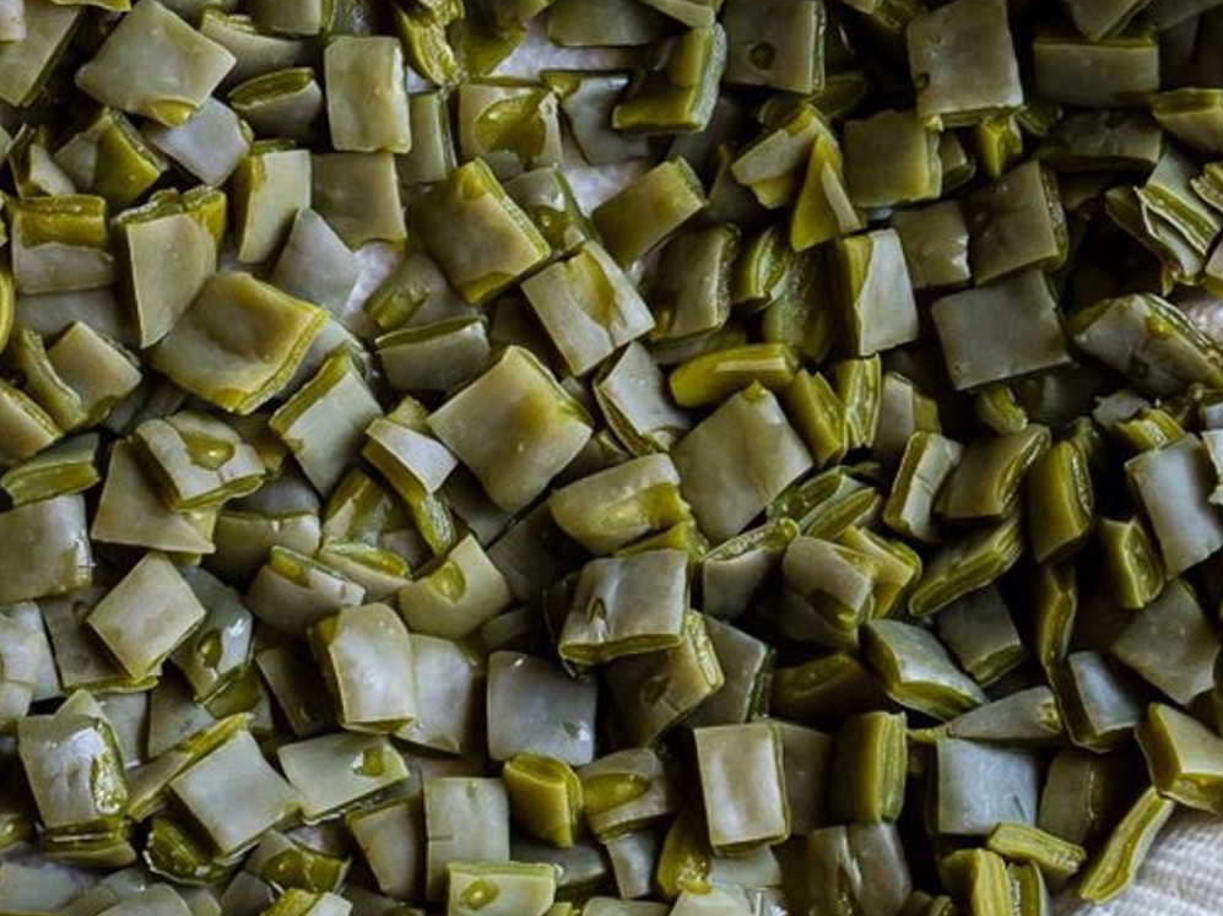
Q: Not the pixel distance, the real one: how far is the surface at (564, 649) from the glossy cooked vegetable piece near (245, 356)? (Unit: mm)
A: 50
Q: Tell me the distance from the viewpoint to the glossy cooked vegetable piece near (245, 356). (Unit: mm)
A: 390
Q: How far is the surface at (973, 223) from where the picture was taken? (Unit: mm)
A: 409
